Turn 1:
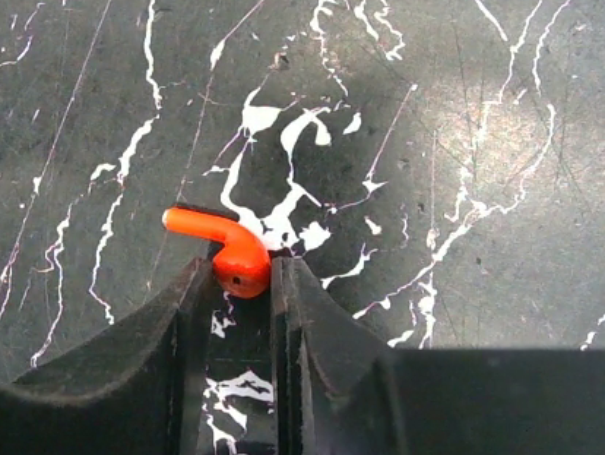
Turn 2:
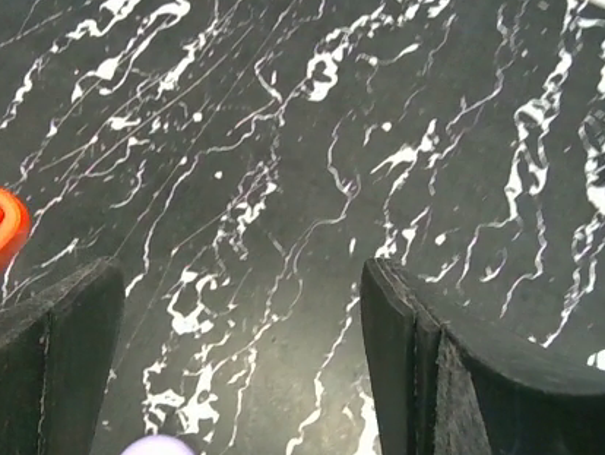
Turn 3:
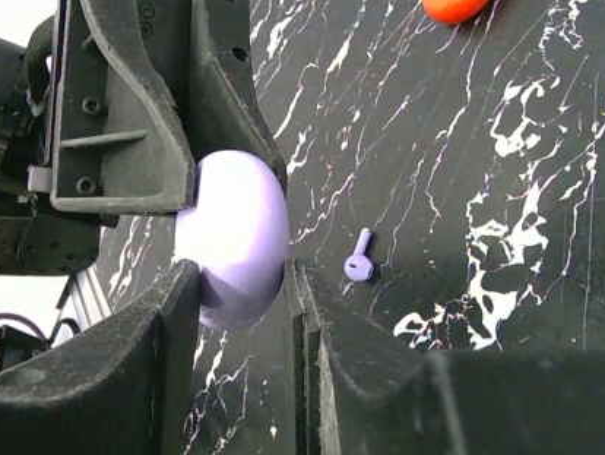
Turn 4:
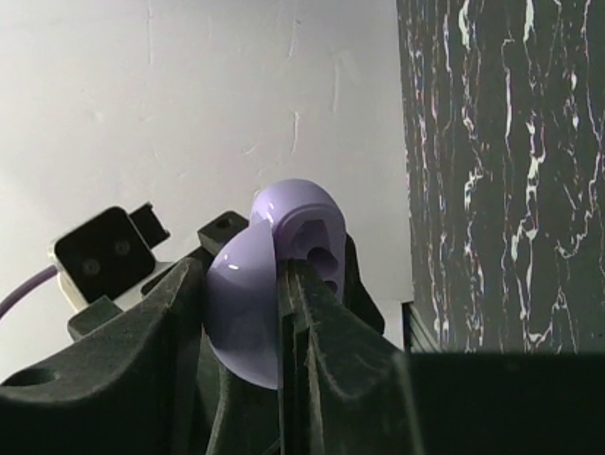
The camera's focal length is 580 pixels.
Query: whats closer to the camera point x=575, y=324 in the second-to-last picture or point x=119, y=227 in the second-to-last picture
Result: Between point x=119, y=227 in the second-to-last picture and point x=575, y=324 in the second-to-last picture, the nearer to the camera turns out to be point x=575, y=324 in the second-to-last picture.
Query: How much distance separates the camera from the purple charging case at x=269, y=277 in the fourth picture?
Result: From the look of it, the purple charging case at x=269, y=277 in the fourth picture is 0.133 m from the camera.
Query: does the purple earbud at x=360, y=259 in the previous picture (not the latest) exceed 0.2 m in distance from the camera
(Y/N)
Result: Y.
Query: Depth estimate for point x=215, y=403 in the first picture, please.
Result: The distance from the camera to point x=215, y=403 in the first picture is 0.165 m.
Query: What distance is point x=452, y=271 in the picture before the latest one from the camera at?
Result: The z-distance from the camera to point x=452, y=271 in the picture before the latest one is 0.299 m.
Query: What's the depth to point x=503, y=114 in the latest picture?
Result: Point x=503, y=114 in the latest picture lies at roughly 0.425 m from the camera.
